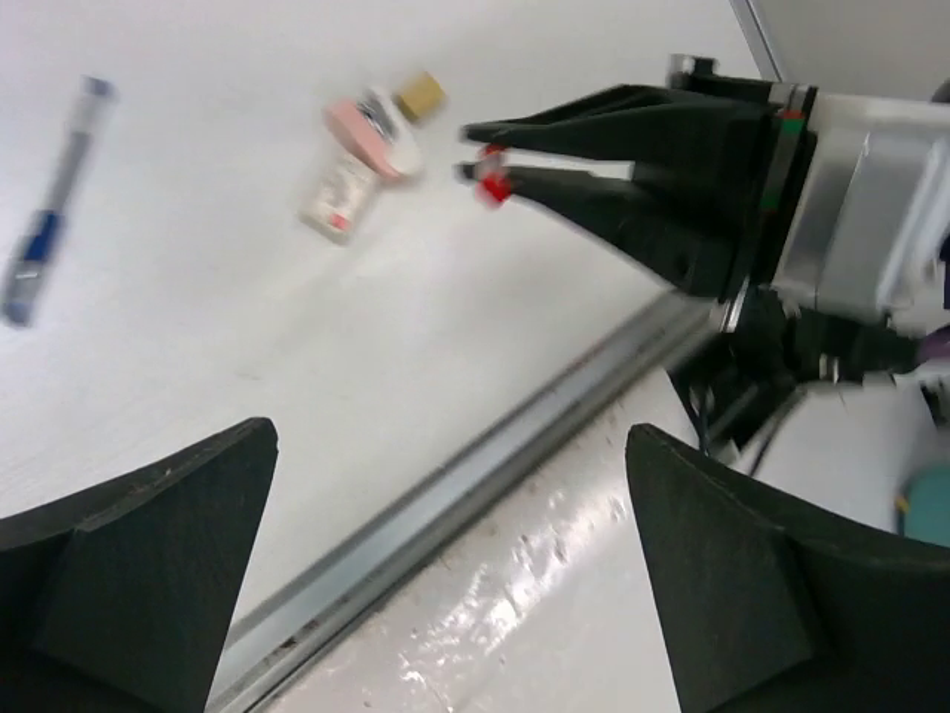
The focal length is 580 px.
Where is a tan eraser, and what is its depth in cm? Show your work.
Pixel: (420, 95)
Endpoints: (408, 82), (431, 113)
Apparent span = sqrt((431 - 408)**2 + (113 - 82)**2) = 39 px
Real span ~ 2.6 cm
Depth = focal length * real span / apparent span = 580 * 2.6 / 39 = 38.7 cm
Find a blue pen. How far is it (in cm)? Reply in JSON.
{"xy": [34, 259], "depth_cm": 31.3}
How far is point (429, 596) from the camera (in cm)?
41.0
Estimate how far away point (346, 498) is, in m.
0.387
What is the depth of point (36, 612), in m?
0.068
